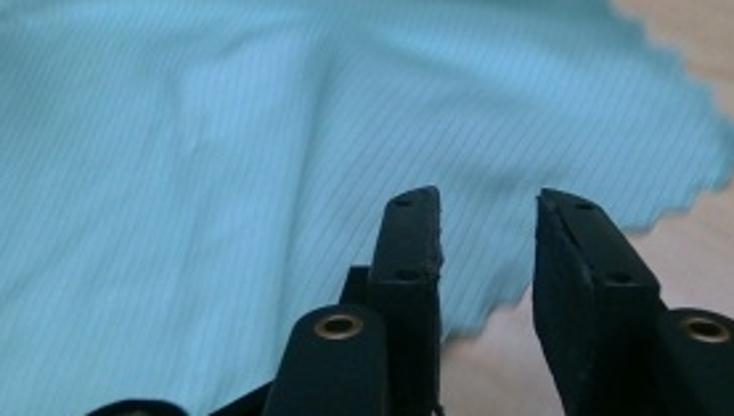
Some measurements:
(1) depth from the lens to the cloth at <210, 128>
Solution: 185 mm.
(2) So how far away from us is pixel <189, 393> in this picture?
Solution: 145 mm.
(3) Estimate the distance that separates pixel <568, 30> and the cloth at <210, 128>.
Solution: 119 mm.
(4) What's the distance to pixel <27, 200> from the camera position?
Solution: 183 mm.
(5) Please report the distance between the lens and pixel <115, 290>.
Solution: 162 mm.
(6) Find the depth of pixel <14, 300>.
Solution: 166 mm.
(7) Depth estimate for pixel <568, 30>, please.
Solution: 184 mm.
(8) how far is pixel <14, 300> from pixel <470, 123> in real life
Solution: 135 mm.
